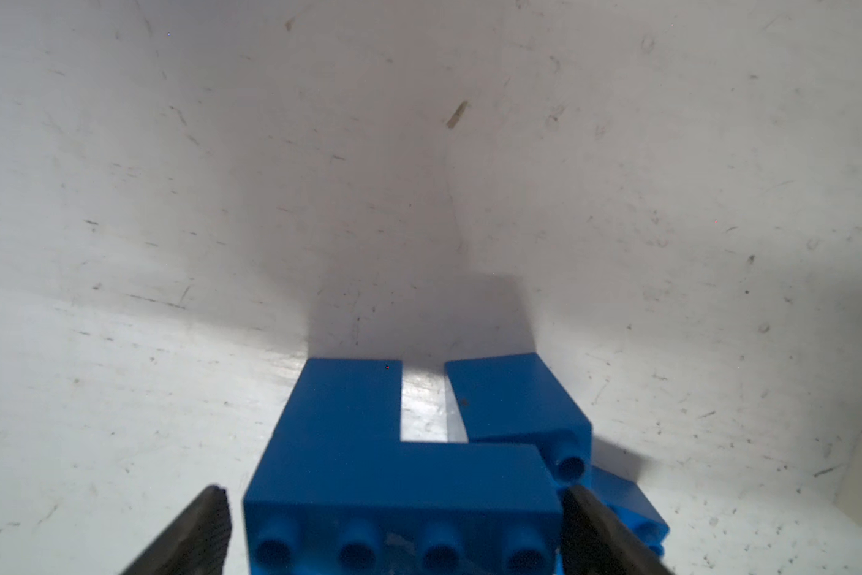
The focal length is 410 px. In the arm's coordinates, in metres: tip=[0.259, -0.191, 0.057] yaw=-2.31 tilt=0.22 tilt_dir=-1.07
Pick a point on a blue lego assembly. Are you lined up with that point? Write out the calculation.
Blue lego assembly: at (400, 535)
Where the gripper would land: (391, 503)
Offset right in the image: about 0.001 m
Offset up in the image: about 0.006 m, ignoring height (the point only appears below the landing spot because of the viewpoint)
Image right, in the arm's axes = (cos(yaw), sin(yaw)) = (cos(-2.31), sin(-2.31)) = (-0.674, -0.739)
Image up, in the arm's axes = (-sin(yaw), cos(yaw)) = (0.739, -0.674)
Move = offset right * image right + offset up * image up = 0.001 * (-0.674, -0.739) + 0.006 * (0.739, -0.674) = (0.004, -0.005) m
Target = tip + move = (0.259, -0.191) + (0.004, -0.005) = (0.263, -0.196) m
Length of the move = sqrt(0.004^2 + (-0.005)^2) = 0.006 m
Lined up (within 0.02 m)? 0.006 < 0.02, so yes
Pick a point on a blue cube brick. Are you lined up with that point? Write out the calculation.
Blue cube brick: at (514, 403)
Where the gripper would land: (391, 503)
Offset right in the image: about 0.036 m
Offset up in the image: about 0.011 m
Image right, in the arm's axes = (cos(yaw), sin(yaw)) = (cos(-2.31), sin(-2.31)) = (-0.674, -0.739)
Image up, in the arm's axes = (-sin(yaw), cos(yaw)) = (0.739, -0.674)
Move = offset right * image right + offset up * image up = 0.036 * (-0.674, -0.739) + 0.011 * (0.739, -0.674) = (-0.016, -0.034) m
Target = tip + move = (0.259, -0.191) + (-0.016, -0.034) = (0.243, -0.225) m
Length of the move = sqrt((-0.016)^2 + (-0.034)^2) = 0.038 m
Lined up (within 0.02 m)? 0.038 >= 0.02, so no
